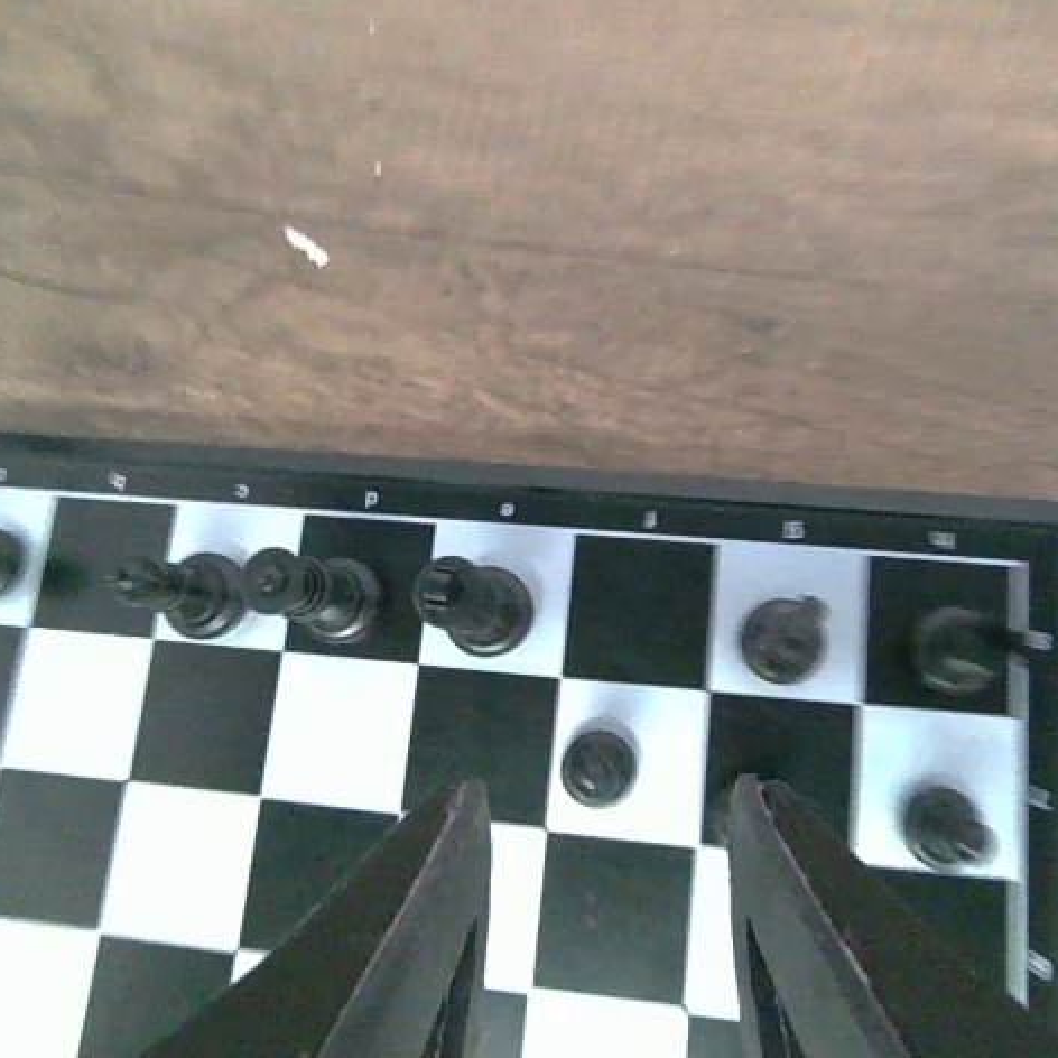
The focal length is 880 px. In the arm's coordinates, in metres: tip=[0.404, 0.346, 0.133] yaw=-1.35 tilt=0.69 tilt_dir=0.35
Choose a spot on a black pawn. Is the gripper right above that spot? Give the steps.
Black pawn: at (198, 592)
Where the gripper would land: (652, 792)
Error right in the image ≈ -0.097 m
Error up in the image ≈ 0.040 m
Image right, in the arm's axes = (cos(yaw), sin(yaw)) = (cos(-1.35), sin(-1.35)) = (0.219, -0.976)
Image up, in the arm's axes = (-sin(yaw), cos(yaw)) = (0.976, 0.219)
Move = error right × image right + error up × image up = -0.097 × (0.219, -0.976) + 0.040 × (0.976, 0.219) = (0.018, 0.103) m
Goal = tip + move = (0.404, 0.346) + (0.018, 0.103) = (0.422, 0.449) m
Length of the move = √(0.018² + 0.103²) = 0.105 m
Lined up (within 0.02 m)? 0.105 ≥ 0.02, so no
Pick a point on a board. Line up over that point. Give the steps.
Board: at (122, 801)
Where the gripper would land: (652, 792)
Error right in the image ≈ -0.117 m
Error up in the image ≈ -0.005 m
Image right, in the arm's axes = (cos(yaw), sin(yaw)) = (cos(-1.35), sin(-1.35)) = (0.219, -0.976)
Image up, in the arm's axes = (-sin(yaw), cos(yaw)) = (0.976, 0.219)
Move = error right × image right + error up × image up = -0.117 × (0.219, -0.976) + (-0.005) × (0.976, 0.219) = (-0.031, 0.113) m
Goal = tip + move = (0.404, 0.346) + (-0.031, 0.113) = (0.373, 0.459) m
Length of the move = √((-0.031)² + 0.113²) = 0.117 m
Already lined up (within 0.02 m)? 0.117 ≥ 0.02, so no
